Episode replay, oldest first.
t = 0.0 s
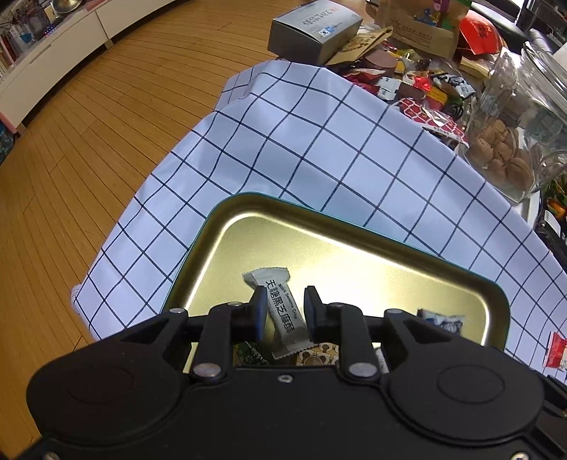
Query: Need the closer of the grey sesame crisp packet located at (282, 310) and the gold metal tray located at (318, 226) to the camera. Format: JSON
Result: {"answer": "grey sesame crisp packet"}
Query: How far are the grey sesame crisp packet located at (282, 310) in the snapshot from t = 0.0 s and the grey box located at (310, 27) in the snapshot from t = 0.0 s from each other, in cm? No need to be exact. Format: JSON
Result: {"answer_cm": 32}
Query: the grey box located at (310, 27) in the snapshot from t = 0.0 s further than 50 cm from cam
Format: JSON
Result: {"answer": false}
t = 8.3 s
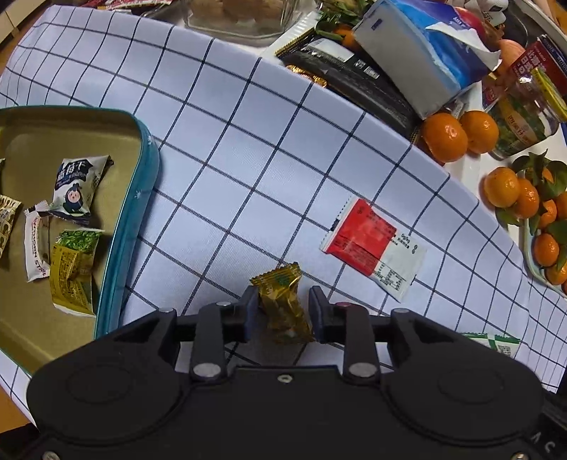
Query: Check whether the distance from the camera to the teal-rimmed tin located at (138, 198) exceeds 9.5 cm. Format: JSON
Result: {"answer": true}
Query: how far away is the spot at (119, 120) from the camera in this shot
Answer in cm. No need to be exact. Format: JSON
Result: {"answer_cm": 16}
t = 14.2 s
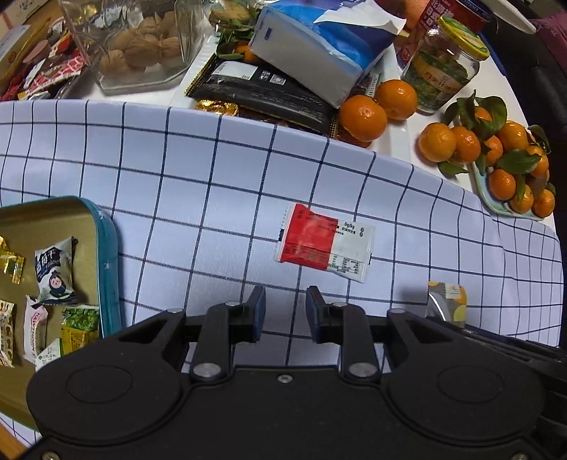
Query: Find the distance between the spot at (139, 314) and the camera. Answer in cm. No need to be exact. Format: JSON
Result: {"answer_cm": 18}
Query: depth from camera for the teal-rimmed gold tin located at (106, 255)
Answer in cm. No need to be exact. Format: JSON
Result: {"answer_cm": 16}
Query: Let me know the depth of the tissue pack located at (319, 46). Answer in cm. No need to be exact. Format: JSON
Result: {"answer_cm": 17}
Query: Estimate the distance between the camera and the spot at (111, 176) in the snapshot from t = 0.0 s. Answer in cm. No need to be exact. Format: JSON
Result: {"answer_cm": 65}
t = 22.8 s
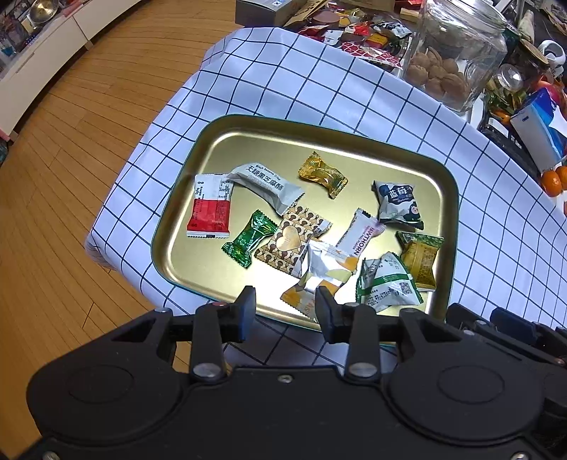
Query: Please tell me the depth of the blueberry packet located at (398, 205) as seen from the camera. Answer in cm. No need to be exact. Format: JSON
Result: {"answer_cm": 25}
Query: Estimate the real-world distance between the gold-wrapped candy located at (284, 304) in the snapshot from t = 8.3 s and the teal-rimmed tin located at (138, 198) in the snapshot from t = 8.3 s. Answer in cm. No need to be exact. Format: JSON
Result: {"answer_cm": 11}
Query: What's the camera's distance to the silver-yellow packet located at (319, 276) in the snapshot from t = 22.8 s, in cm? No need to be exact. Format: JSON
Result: {"answer_cm": 25}
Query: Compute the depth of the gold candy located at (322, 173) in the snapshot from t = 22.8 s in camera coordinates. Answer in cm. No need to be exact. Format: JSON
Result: {"answer_cm": 28}
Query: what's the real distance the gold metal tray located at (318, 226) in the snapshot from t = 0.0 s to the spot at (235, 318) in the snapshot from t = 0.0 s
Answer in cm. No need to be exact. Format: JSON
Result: {"answer_cm": 16}
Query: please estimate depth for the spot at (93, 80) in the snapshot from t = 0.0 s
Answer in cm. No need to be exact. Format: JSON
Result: {"answer_cm": 88}
